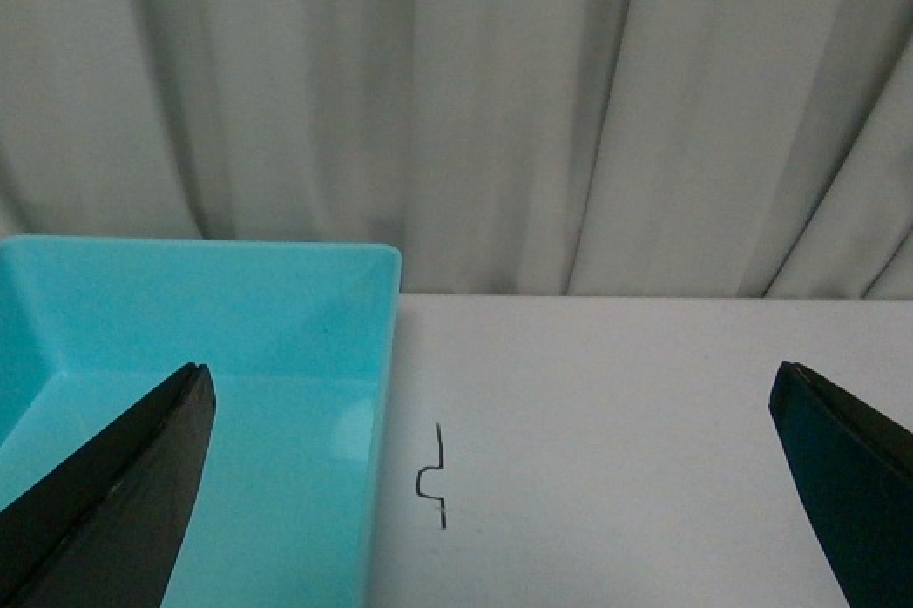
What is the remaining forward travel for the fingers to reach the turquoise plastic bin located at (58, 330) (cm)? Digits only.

27.1

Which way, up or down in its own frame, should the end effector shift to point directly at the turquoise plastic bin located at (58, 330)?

down

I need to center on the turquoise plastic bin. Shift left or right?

left

